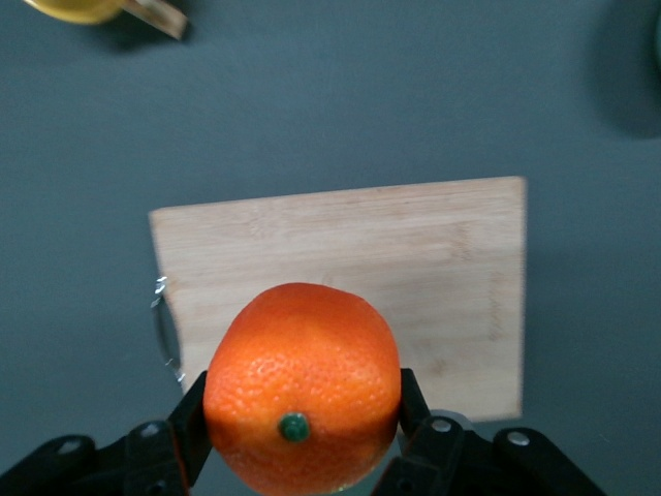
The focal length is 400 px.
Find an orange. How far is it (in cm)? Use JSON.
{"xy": [302, 392], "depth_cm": 11.6}
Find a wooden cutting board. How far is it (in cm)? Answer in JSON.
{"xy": [430, 252], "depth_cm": 36.3}
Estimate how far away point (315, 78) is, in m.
0.342
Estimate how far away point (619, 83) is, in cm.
34.6
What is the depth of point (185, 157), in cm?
35.4
